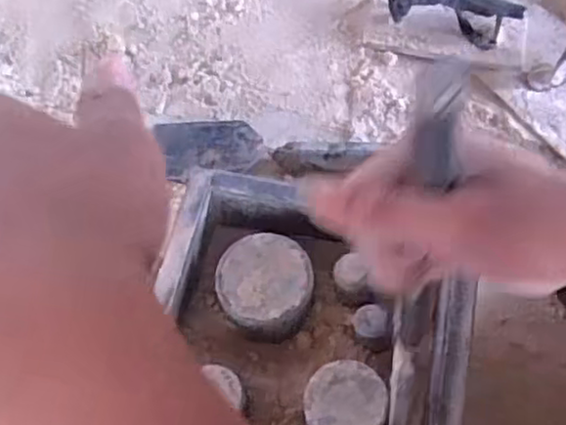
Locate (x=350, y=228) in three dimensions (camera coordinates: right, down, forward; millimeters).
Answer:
(28, 6, 282)

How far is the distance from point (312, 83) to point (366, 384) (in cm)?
38.2

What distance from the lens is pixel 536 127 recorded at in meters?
0.732

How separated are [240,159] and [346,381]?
0.915ft

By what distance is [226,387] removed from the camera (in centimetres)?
49.0

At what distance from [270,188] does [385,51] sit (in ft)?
0.966

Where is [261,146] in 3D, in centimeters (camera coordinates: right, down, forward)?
(-2.2, -6.7, 69.7)

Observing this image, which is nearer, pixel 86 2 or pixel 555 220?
pixel 555 220

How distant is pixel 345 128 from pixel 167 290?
11.68 inches

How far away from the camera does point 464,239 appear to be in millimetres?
271

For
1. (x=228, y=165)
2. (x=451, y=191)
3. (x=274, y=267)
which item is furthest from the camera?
(x=228, y=165)

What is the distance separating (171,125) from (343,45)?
0.218 m

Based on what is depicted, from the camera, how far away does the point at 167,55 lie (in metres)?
0.778

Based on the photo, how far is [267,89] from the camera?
2.474 ft

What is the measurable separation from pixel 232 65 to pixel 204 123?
8.7cm

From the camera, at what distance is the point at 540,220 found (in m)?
0.272

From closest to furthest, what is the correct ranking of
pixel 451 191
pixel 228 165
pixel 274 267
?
pixel 451 191 < pixel 274 267 < pixel 228 165

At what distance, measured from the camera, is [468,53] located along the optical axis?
2.498 feet

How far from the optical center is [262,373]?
53.3cm

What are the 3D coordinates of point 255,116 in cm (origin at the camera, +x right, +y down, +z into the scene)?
(-2.9, -10.3, 74.0)

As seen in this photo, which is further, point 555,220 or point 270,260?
point 270,260

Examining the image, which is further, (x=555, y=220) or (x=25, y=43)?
(x=25, y=43)

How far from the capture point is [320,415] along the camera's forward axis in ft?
1.582
